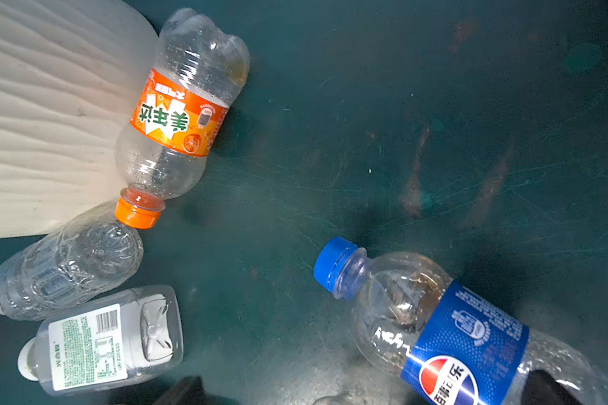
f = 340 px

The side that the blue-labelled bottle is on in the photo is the right.
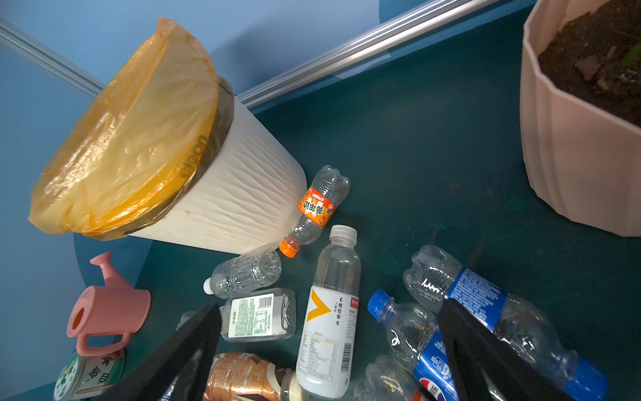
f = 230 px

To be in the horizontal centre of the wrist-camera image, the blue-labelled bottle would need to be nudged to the left.
